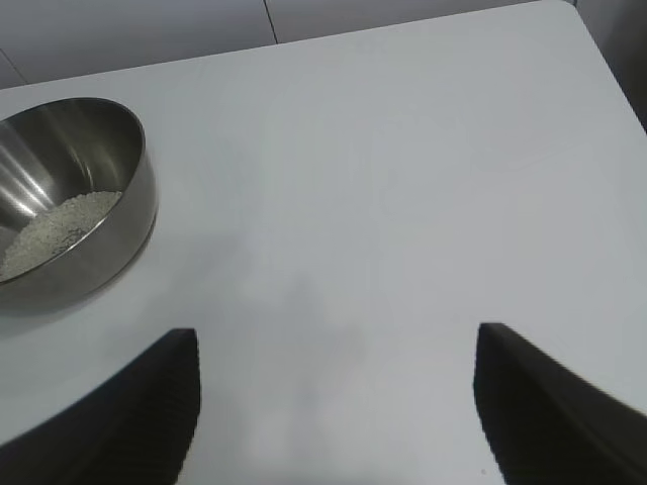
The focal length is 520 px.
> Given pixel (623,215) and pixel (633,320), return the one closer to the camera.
pixel (633,320)
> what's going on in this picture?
a shiny metal bowl holding pale, rice-like grains sits at the left of a mostly bare white table, with two dark gripper fingers poking in from the bottom.
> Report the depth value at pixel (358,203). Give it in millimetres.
435 mm
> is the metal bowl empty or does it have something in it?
it has some small pale grains in it.
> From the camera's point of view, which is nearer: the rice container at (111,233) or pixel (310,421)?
pixel (310,421)
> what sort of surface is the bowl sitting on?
a plain white tabletop
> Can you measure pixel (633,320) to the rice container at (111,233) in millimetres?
359 mm
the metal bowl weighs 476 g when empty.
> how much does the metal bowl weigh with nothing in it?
476 g
